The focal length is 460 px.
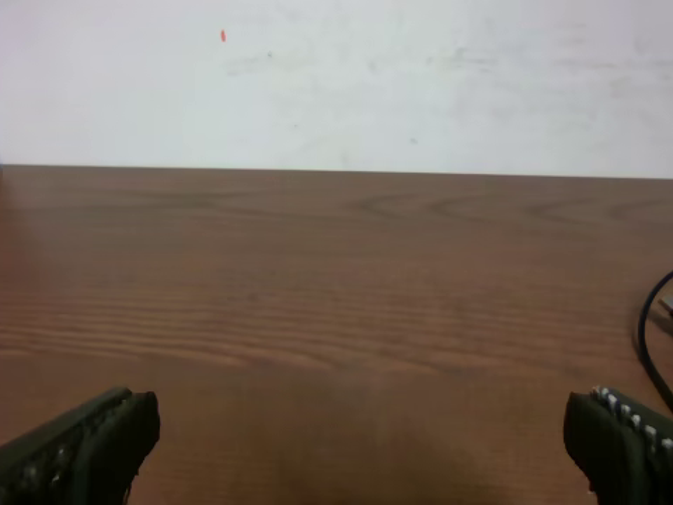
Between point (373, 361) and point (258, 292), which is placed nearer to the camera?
point (373, 361)

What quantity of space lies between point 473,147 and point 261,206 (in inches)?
11.00

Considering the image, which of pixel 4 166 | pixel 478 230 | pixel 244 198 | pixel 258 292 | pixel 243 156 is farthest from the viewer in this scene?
pixel 4 166

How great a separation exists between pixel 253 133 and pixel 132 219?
187 millimetres

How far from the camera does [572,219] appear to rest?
1.594 ft

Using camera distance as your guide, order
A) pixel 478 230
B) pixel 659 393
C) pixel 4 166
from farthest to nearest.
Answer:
pixel 4 166 > pixel 478 230 > pixel 659 393

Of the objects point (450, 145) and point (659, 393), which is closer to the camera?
point (659, 393)

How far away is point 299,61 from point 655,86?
426 millimetres

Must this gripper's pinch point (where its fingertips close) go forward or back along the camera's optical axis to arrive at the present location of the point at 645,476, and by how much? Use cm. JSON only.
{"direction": "back", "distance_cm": 2.9}

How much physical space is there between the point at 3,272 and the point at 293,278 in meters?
0.268

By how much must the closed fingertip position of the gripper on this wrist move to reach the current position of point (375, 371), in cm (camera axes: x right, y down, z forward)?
(2.2, 4.8, 22.0)

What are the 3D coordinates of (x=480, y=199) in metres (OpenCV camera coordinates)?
(0.171, -0.063, 0.532)

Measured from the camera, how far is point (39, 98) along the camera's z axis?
0.610 metres

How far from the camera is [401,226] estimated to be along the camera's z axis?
48.5 centimetres

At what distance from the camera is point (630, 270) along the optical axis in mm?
404

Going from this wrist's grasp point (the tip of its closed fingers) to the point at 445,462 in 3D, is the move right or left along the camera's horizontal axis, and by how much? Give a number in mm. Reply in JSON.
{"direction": "right", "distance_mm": 57}

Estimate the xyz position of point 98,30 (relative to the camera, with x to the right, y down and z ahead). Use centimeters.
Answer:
(-28.1, -26.4, 55.6)

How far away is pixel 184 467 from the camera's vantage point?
260mm

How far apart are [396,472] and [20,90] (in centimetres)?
65.3

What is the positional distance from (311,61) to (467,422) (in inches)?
17.46

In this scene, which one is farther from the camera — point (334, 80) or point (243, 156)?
point (243, 156)

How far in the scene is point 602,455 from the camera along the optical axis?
78 millimetres

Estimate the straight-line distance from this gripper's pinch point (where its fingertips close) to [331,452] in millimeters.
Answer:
188

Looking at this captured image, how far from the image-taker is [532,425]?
0.272m

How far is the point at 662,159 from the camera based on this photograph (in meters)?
0.558

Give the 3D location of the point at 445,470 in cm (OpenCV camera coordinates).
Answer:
(6.1, 12.2, 25.0)

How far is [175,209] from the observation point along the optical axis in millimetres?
532
